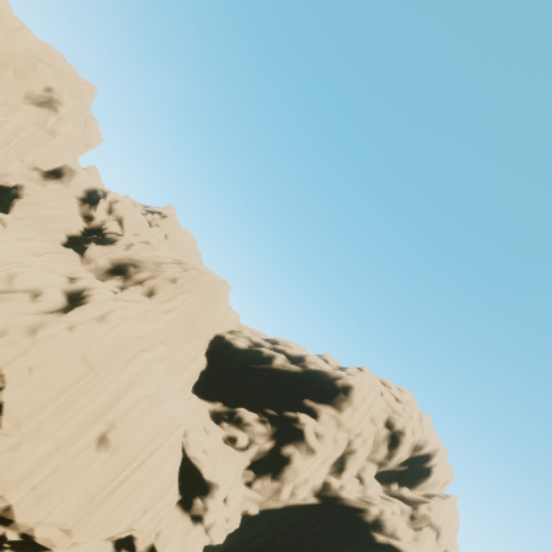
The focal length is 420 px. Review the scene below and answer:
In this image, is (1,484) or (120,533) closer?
(1,484)

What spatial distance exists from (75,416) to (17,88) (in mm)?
28436

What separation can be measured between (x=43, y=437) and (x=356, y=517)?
28.3m

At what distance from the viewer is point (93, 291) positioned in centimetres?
2858

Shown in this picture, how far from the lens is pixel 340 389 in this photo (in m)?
38.5

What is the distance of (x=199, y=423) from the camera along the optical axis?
32.0 m

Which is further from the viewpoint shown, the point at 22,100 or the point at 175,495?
the point at 22,100

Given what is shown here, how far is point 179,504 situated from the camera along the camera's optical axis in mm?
29425

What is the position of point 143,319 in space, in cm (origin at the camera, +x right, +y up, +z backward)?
(-917, -308, -2937)

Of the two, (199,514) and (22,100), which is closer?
(199,514)

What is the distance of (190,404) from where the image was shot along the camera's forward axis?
109 ft

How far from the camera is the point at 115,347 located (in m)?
25.2

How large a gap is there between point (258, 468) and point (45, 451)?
737 inches

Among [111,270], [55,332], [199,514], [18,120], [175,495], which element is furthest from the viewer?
[18,120]

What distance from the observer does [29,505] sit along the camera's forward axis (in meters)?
19.4

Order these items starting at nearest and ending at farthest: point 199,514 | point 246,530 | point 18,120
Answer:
point 199,514 → point 246,530 → point 18,120

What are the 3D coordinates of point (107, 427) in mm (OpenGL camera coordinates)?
(-9142, -8277, -23036)

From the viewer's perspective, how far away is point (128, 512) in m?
23.1

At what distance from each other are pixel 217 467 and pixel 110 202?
29677 mm

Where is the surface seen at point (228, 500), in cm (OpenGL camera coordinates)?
(-370, -1757, -3245)

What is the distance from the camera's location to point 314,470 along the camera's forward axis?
36849mm

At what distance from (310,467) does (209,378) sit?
12111mm

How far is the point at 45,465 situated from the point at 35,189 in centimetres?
2709
